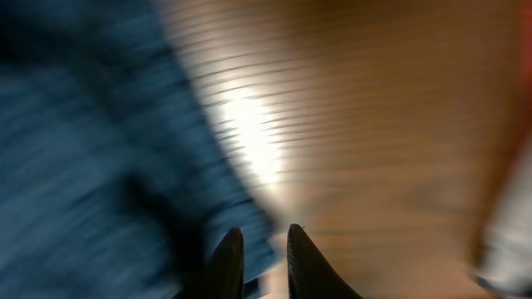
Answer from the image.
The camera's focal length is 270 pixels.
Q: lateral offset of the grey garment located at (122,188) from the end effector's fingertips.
3.7 inches left

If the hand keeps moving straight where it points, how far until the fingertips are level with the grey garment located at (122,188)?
3.1 inches

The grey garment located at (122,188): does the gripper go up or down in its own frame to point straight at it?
down

